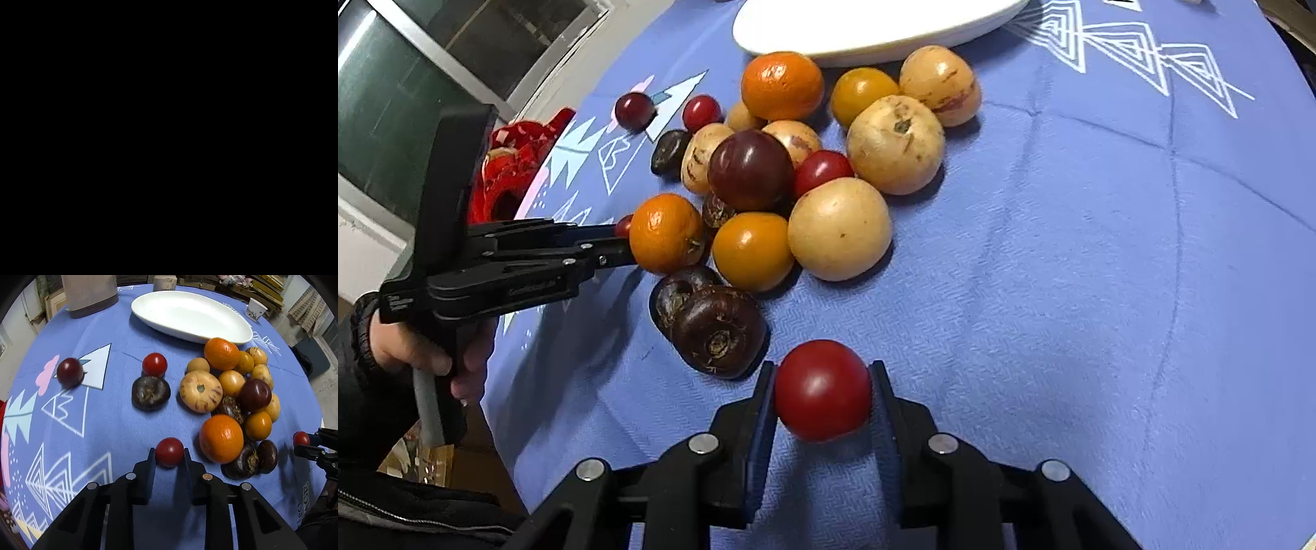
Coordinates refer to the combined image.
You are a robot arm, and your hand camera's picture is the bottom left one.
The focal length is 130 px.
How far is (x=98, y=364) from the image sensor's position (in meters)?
0.157

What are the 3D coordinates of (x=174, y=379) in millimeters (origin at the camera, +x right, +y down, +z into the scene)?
(6, -50, 160)

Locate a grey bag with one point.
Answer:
[90,294]

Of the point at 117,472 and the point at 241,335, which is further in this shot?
the point at 241,335

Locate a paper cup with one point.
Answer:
[254, 310]

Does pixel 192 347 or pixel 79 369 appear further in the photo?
pixel 192 347

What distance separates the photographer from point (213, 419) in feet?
0.372

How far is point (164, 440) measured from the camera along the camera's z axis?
120 millimetres

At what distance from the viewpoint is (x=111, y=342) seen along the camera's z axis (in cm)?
17.3

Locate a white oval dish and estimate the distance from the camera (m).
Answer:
[190, 315], 0.222 m

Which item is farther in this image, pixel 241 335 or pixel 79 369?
pixel 241 335

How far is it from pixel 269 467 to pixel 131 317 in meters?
0.342

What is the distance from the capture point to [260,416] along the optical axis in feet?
0.403

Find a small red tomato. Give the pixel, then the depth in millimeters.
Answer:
(169, 451), 111 millimeters

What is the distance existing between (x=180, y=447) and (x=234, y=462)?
60 millimetres

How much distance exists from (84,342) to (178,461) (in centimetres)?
25.4

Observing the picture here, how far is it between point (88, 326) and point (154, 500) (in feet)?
1.103

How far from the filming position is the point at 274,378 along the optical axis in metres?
0.198

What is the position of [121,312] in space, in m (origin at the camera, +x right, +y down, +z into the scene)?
(-0.112, -0.251, 0.213)

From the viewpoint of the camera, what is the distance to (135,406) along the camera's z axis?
14.2 centimetres

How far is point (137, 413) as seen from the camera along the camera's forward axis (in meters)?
0.140
